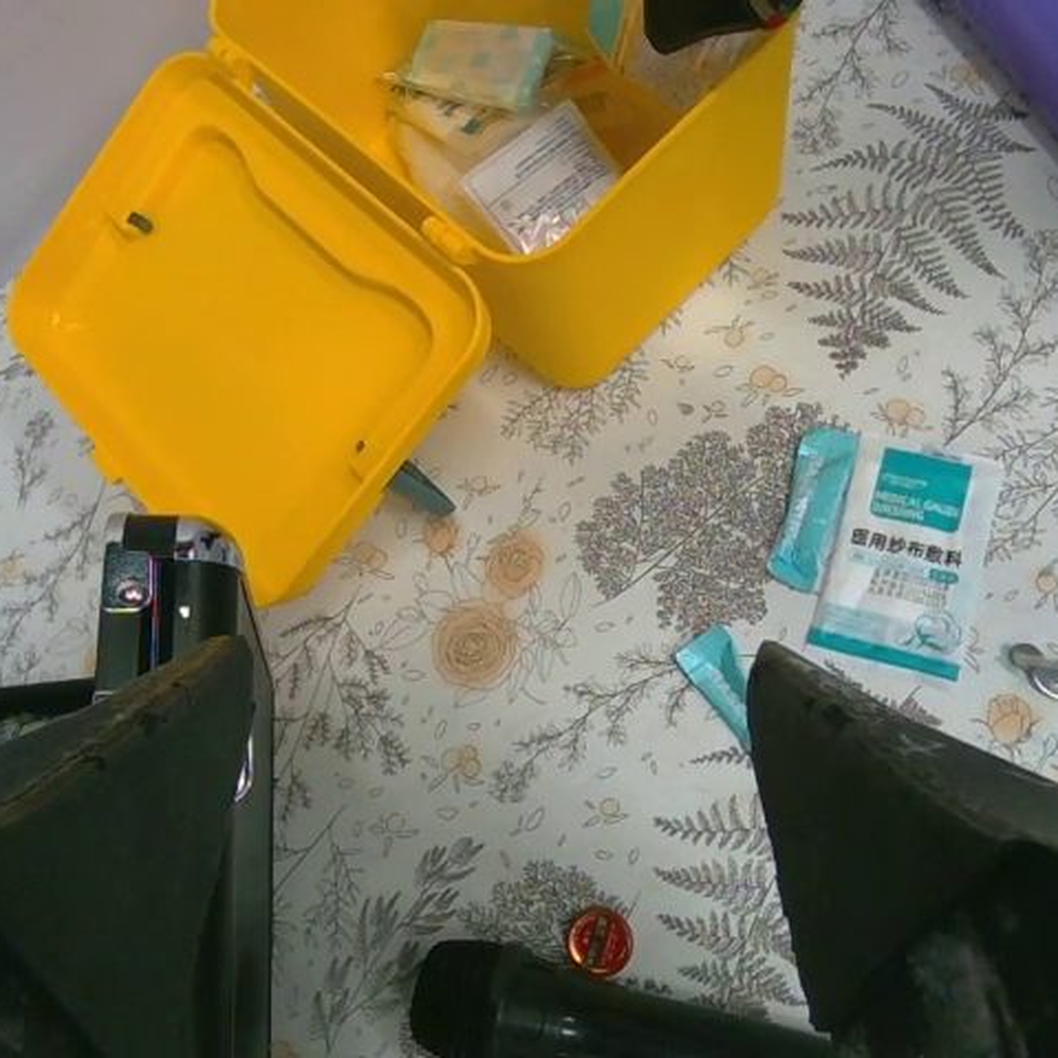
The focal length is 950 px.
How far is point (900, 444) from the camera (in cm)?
40.7
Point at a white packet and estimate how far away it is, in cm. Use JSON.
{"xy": [900, 596], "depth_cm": 38.9}
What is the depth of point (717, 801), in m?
0.39
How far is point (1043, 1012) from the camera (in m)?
0.06
